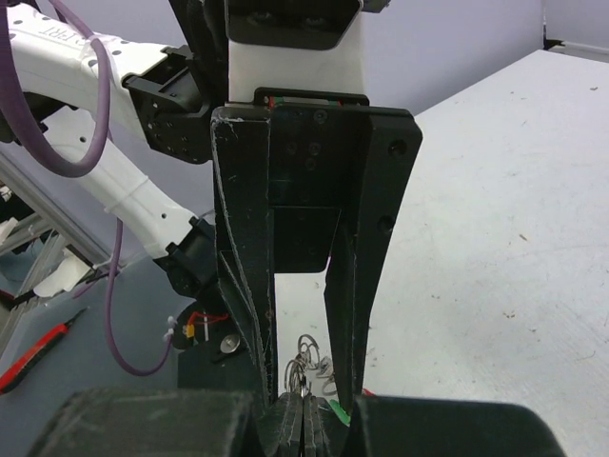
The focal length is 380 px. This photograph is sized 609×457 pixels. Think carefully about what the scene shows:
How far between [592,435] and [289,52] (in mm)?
348

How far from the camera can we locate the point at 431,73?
764 mm

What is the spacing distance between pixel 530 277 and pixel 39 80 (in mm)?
511

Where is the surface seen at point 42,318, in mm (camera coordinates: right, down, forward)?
(-538, 189, 765)

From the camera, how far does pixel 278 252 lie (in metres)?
0.178

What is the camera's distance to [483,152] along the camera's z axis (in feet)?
1.873

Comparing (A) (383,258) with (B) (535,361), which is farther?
(B) (535,361)

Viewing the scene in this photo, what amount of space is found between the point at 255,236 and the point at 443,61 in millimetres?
764

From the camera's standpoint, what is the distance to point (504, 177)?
0.514 meters

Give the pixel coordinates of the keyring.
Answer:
[307,350]

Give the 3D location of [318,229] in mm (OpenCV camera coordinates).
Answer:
(7, 1, 176)

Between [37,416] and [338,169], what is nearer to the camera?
[338,169]

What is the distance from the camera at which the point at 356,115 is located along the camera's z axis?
146 mm

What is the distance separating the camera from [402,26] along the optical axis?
701 millimetres

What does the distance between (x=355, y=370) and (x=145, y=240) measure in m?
0.377

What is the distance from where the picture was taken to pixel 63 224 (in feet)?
2.311

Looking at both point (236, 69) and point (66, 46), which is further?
point (66, 46)

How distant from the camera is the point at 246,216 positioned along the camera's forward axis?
141 millimetres
